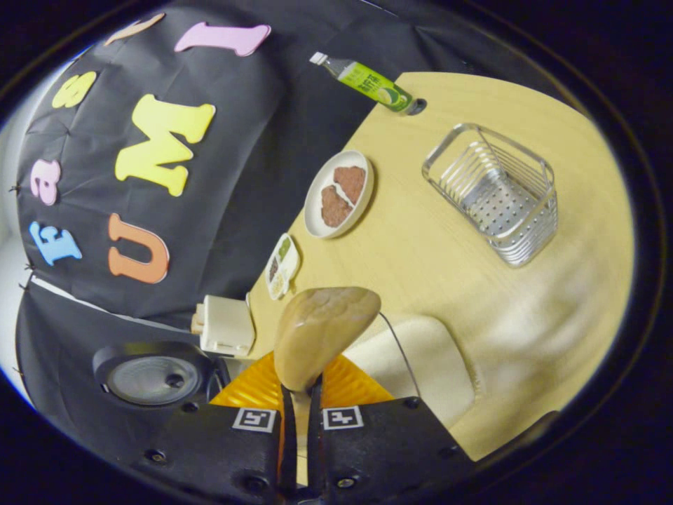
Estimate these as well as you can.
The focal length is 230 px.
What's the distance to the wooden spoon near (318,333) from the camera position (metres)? Maybe 0.077 m.
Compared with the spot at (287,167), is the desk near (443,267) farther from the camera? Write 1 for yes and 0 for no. 0
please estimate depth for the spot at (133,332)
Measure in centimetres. The camera is 64.7 cm from the spot at (133,332).
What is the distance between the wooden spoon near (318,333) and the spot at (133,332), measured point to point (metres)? Estimated: 1.131 m.
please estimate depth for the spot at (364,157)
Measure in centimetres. Looks like 37.4 cm.
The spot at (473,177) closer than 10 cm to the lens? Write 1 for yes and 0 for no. 0
